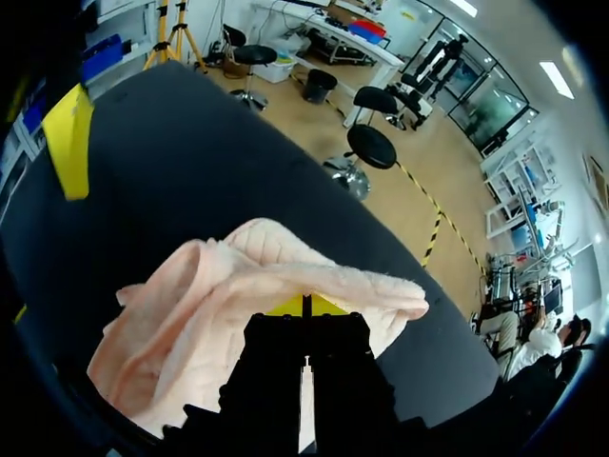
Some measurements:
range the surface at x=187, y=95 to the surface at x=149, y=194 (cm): 19
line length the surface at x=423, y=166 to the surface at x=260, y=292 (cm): 207
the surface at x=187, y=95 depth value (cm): 23
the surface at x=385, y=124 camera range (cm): 178
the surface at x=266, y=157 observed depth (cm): 23
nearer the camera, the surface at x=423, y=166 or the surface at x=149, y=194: surface at x=149, y=194
